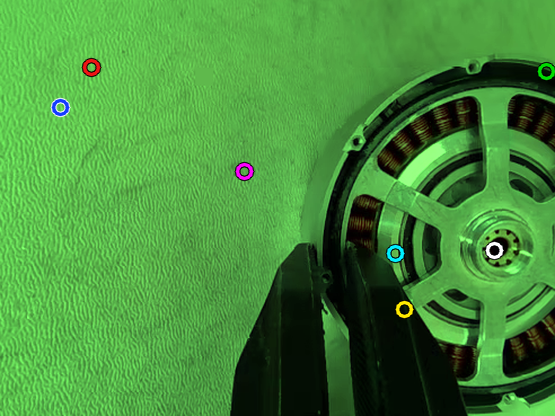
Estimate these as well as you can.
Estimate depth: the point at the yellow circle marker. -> 7.7 cm
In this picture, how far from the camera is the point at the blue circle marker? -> 10.1 cm
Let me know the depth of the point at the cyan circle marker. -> 10.4 cm
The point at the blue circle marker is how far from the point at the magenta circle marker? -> 4.6 cm
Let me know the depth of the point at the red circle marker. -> 10.4 cm
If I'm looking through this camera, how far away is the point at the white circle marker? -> 10.3 cm
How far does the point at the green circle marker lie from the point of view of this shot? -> 10.3 cm
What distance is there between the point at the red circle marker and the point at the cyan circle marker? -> 8.4 cm
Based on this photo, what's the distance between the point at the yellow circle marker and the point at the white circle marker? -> 3.9 cm
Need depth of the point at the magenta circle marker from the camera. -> 11.8 cm
